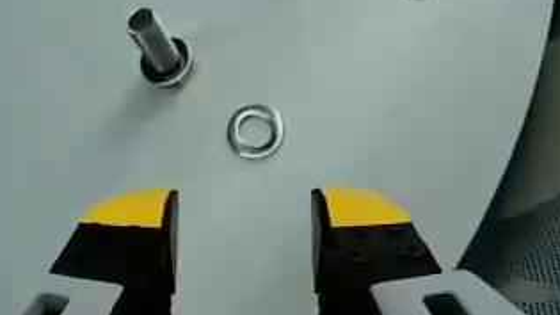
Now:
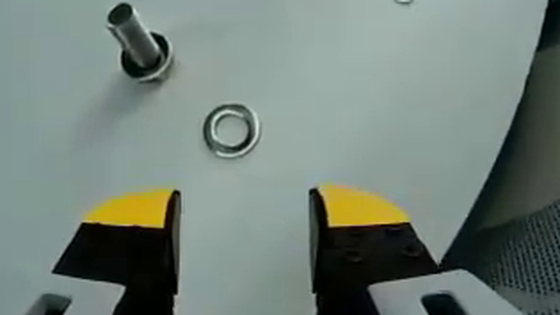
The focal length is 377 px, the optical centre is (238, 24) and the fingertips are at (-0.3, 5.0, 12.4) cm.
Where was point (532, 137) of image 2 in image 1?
[545, 129]
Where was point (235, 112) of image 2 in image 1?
[258, 113]
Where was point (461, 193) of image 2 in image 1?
[476, 188]
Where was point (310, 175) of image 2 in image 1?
[321, 175]
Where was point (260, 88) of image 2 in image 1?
[280, 88]
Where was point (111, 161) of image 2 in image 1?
[131, 167]
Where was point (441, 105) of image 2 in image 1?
[457, 100]
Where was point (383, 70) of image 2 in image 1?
[399, 66]
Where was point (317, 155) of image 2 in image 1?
[336, 155]
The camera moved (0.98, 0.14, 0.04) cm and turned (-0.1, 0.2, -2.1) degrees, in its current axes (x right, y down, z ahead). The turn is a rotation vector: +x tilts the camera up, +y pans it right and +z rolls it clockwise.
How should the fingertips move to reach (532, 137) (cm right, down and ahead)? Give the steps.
Same point in image 1: (545, 129)
Lens distortion: too large to triangulate
Estimated depth ~ 20.1 cm
Right of the camera ~ 21.2 cm
Down from the camera ~ 8.2 cm
Offset = (right, down, depth) - fingertips = (21.2, 8.2, 20.1) - (-0.3, 5.0, 12.4) = (21.5, 3.2, 7.7) cm
Would closing now pinch that exact spot? no
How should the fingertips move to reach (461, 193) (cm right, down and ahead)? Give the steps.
Same point in image 1: (476, 188)
Lens distortion: too large to triangulate
Estimated depth ~ 18.9 cm
Right of the camera ~ 14.0 cm
Down from the camera ~ 10.6 cm
Offset = (right, down, depth) - fingertips = (14.0, 10.6, 18.9) - (-0.3, 5.0, 12.4) = (14.3, 5.6, 6.5) cm
Would closing now pinch that exact spot? no
